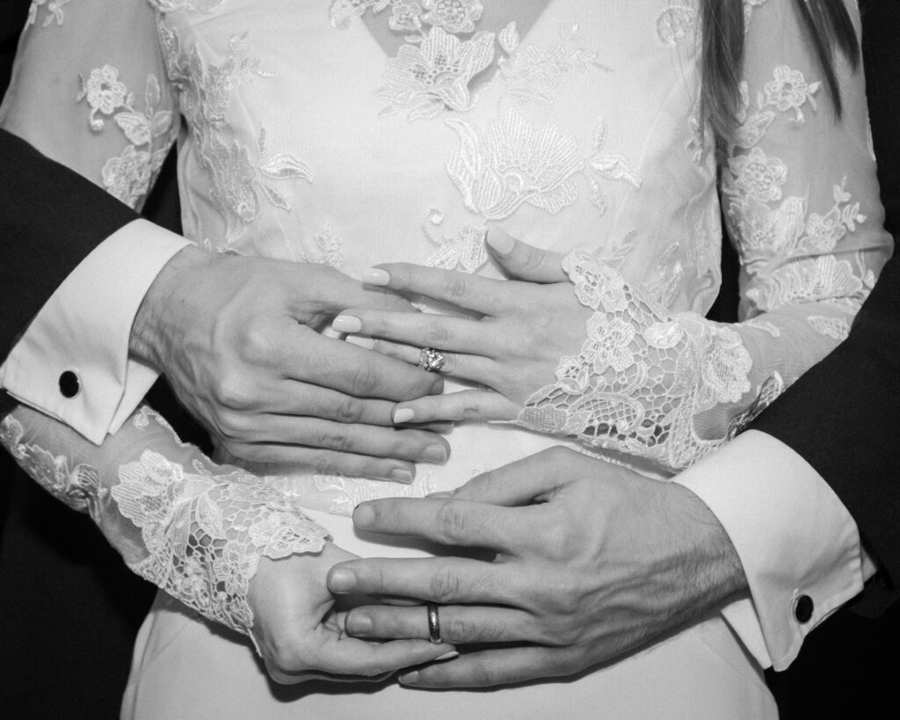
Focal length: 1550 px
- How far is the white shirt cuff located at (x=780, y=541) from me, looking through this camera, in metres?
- About 0.719 m.
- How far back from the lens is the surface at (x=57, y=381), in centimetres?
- About 76.6 cm.
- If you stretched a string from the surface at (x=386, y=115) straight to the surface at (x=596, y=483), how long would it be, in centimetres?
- About 20.0 cm.
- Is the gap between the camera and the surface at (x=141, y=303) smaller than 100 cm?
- Yes.
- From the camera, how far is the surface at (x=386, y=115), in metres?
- About 0.736 m.
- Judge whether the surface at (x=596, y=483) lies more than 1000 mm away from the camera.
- No.
